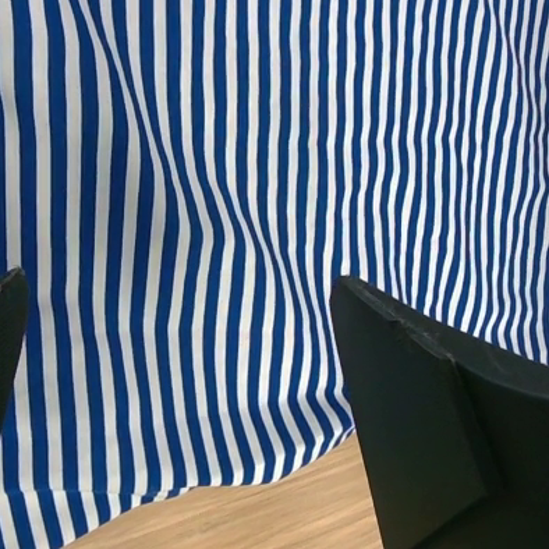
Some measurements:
Query: how far left-right is the striped cloth at column 192, row 99 relative to the hand
Answer in millimetres.
Result: right: 3 millimeters
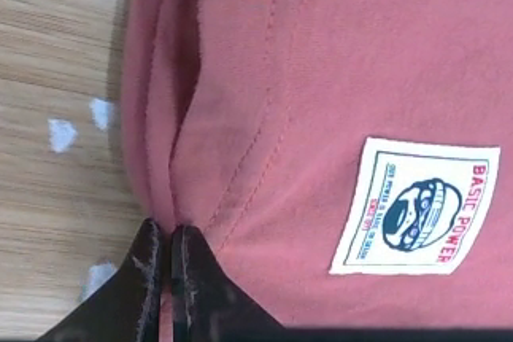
Query: how far left-right is the red cloth at column 313, row 37 relative to the hand
a: right: 33 millimeters
b: left: 33 millimeters
Result: a: right: 33 millimeters
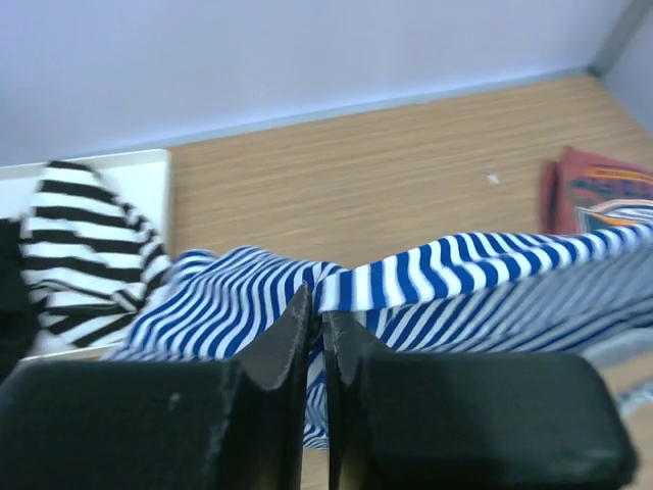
Query: how far left-right is the striped cloth at column 96, row 259 relative to the hand
a: left: 279 millimeters
b: right: 279 millimeters
Result: a: left: 279 millimeters
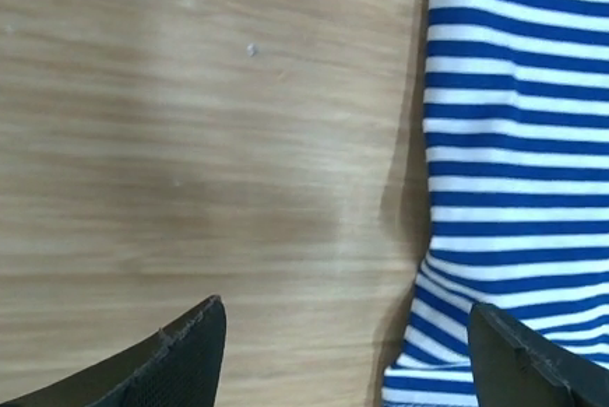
Query: how far left-right is the striped cloth at column 599, row 35 relative to the hand
a: right: 86 millimeters
b: left: 86 millimeters
Result: a: right: 86 millimeters
